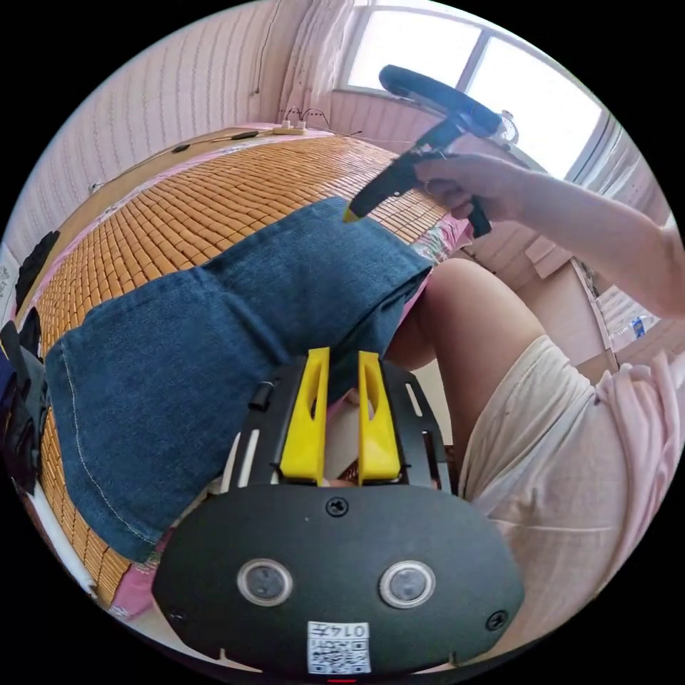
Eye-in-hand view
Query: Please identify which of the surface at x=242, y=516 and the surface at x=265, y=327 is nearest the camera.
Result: The surface at x=242, y=516 is nearer the lens.
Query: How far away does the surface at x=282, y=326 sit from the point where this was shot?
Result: Roughly 24.1 centimeters from the viewpoint.
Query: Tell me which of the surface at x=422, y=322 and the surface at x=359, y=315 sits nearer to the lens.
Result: It's the surface at x=359, y=315.
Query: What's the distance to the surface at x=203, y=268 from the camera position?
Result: 25.4 centimeters from the camera.
